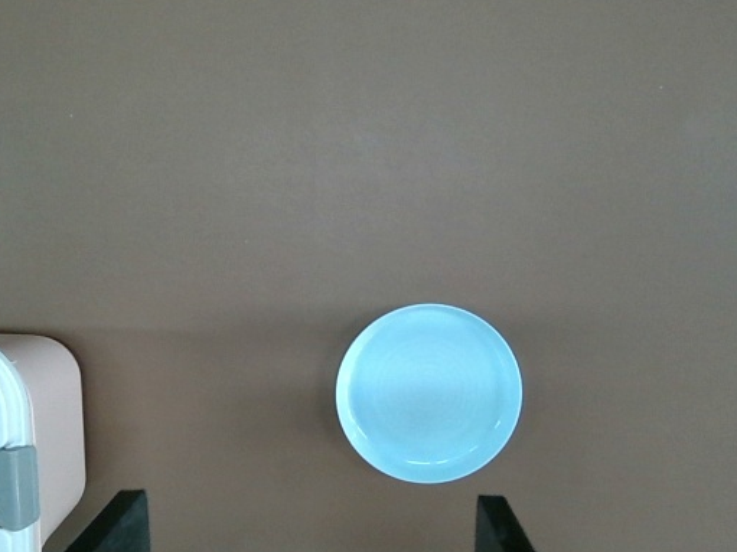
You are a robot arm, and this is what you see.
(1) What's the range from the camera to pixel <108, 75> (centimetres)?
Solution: The depth is 54.8 cm.
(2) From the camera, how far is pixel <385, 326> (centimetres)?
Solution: Roughly 55.4 cm from the viewpoint.
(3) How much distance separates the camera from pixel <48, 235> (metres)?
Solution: Looks like 0.559 m.
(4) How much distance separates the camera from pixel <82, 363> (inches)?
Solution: It's roughly 22.4 in from the lens.
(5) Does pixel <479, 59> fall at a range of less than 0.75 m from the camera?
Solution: yes
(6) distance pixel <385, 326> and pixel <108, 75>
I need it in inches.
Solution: It comes to 14.5 in.
